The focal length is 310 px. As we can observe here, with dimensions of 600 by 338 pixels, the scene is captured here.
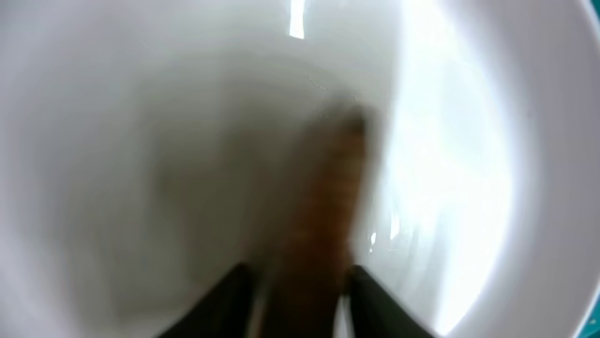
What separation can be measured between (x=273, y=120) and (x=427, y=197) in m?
0.049

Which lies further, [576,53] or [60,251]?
[60,251]

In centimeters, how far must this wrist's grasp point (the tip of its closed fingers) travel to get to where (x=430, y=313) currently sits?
4.7

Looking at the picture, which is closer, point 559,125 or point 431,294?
point 559,125

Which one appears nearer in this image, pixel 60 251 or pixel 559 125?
pixel 559 125

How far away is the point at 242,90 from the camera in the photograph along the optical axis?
80mm

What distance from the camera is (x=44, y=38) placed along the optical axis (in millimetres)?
73

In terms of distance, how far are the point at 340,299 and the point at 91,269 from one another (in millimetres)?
78

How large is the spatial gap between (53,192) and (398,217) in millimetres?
101

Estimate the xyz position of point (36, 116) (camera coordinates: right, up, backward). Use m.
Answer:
(-0.070, 0.014, -0.080)

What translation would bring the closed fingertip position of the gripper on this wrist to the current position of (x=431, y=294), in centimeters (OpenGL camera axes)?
(4.4, -0.7, -0.3)

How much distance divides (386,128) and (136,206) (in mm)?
76

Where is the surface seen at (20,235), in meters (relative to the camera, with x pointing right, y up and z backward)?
(-0.083, -0.019, -0.089)

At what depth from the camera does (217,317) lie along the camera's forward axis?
6.1 cm

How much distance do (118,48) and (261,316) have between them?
0.272 feet

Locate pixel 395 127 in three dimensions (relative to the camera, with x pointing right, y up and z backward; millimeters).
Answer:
(26, 11, -83)

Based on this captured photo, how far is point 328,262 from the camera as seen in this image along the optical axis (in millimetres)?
85

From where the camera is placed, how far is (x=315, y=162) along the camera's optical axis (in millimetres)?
81

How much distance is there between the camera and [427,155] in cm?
8.5

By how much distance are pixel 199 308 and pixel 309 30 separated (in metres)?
0.069

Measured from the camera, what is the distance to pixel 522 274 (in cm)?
9.1

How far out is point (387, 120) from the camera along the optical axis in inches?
3.23

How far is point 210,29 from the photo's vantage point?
7.5 centimetres

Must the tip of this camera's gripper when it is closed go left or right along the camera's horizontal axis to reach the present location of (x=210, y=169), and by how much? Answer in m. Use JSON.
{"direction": "left", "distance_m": 0.024}
